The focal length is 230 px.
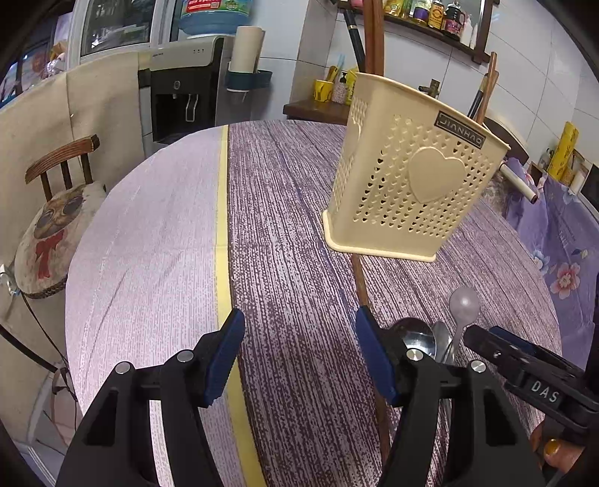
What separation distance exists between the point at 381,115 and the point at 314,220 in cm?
13.5

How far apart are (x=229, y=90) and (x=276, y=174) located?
53.5cm

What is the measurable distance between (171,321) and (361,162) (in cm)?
17.6

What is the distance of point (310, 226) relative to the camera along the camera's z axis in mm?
232

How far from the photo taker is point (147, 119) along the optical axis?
0.64 m

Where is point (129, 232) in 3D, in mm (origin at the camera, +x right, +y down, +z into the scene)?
(-171, -19, 183)

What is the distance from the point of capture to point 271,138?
1.293 ft

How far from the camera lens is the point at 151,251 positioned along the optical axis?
0.571 feet

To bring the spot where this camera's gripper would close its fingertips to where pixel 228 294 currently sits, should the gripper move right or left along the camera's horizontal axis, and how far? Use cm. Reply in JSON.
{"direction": "left", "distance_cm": 5.3}

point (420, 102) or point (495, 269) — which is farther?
point (495, 269)

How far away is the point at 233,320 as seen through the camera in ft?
0.34

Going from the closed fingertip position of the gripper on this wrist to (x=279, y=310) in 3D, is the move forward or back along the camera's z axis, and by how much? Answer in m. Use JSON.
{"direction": "forward", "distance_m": 0.031}

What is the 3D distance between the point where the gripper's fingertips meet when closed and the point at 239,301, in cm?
5.2

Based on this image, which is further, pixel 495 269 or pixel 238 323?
pixel 495 269

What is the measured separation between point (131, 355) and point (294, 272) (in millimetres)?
143

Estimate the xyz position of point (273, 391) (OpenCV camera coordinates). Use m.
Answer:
(-0.017, 0.085, 0.121)

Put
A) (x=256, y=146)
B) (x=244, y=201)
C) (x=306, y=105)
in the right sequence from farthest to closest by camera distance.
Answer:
1. (x=306, y=105)
2. (x=256, y=146)
3. (x=244, y=201)

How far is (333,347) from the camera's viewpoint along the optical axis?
0.486 ft

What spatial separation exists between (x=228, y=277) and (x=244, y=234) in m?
0.05

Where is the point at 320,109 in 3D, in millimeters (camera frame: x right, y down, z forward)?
(74, -529, 735)

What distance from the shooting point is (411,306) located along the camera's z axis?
18.3 centimetres

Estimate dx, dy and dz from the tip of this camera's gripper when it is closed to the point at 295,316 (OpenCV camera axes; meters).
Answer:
(-0.003, 0.012, 0.029)

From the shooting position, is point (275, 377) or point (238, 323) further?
point (275, 377)

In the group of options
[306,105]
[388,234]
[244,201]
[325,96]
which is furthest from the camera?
[325,96]

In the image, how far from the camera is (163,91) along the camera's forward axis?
1.829 feet

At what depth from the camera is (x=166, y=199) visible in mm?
226

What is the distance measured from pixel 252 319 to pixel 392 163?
150 millimetres
